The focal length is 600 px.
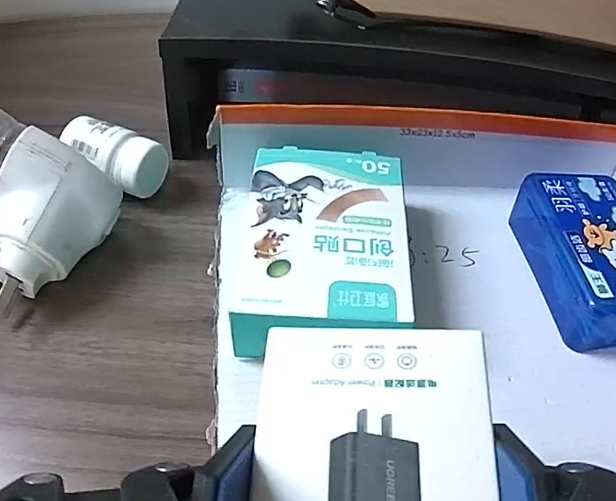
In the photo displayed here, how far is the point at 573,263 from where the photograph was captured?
24.4cm

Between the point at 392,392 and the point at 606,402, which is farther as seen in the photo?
the point at 606,402

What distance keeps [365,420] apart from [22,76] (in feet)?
1.280

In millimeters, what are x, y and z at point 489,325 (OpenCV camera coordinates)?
(81, 33, 258)

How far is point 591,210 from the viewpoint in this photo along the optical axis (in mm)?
268

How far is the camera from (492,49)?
0.290m

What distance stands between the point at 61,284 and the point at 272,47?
0.496ft

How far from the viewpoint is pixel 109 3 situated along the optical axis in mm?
476

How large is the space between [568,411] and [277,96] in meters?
0.252

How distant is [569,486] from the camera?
9.7cm

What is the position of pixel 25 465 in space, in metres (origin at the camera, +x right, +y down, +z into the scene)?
(-0.113, 0.080, 0.205)

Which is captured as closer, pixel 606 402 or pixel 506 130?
pixel 606 402

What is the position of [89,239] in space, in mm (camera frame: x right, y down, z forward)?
(-99, -6, 261)

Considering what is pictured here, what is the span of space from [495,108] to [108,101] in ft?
0.797

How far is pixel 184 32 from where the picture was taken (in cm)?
28.4

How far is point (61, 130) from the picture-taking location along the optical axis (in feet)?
1.157

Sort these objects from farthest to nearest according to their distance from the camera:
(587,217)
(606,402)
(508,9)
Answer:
(508,9), (587,217), (606,402)

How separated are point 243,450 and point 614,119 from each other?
0.321 metres

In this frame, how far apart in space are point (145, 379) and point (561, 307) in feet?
0.602

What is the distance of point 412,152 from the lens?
30.5 cm

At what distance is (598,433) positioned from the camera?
0.724 ft

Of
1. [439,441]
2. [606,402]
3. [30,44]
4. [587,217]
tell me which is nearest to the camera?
[439,441]
